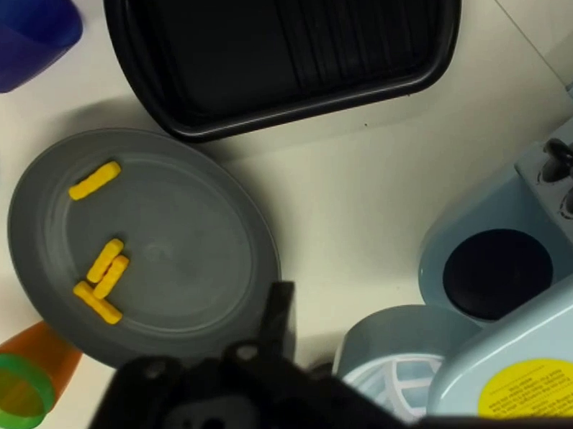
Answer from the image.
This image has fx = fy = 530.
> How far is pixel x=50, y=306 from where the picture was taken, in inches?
21.1
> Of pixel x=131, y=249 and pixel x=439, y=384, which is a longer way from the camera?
pixel x=131, y=249
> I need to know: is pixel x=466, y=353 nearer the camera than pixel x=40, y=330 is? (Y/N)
Y
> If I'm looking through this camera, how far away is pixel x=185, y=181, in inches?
18.8
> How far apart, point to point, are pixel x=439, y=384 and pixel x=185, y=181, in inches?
11.5
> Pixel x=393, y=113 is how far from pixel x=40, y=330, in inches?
15.7
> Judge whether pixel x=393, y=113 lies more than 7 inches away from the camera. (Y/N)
Y
